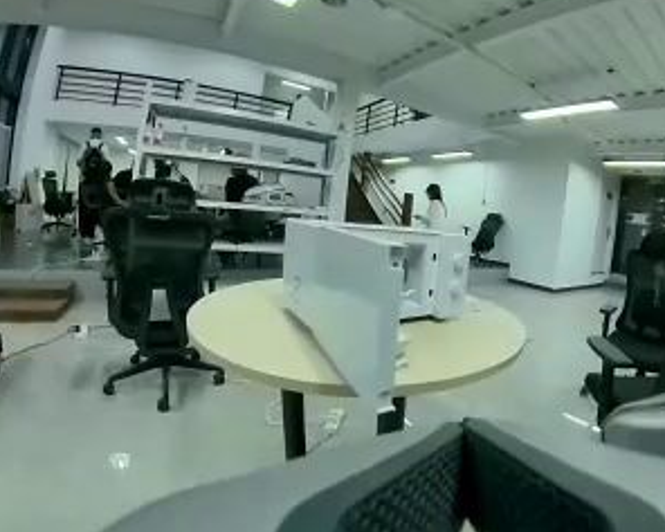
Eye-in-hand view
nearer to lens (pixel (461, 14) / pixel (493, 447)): pixel (493, 447)
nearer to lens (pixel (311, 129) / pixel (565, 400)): pixel (565, 400)
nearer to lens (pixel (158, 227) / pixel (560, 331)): pixel (158, 227)
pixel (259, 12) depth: 3.02 meters
